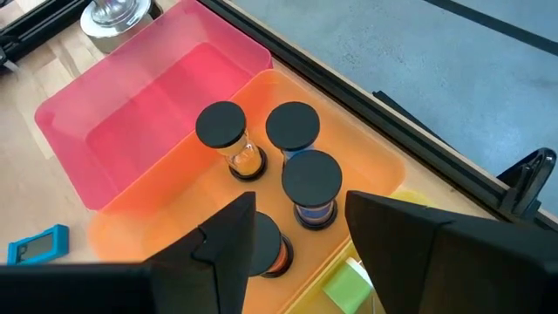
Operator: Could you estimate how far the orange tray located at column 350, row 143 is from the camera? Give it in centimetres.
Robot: ~30.0 cm.
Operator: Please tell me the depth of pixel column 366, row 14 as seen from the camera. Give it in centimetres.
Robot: ~156.8 cm.
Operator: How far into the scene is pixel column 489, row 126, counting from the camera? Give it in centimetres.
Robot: ~118.0 cm.
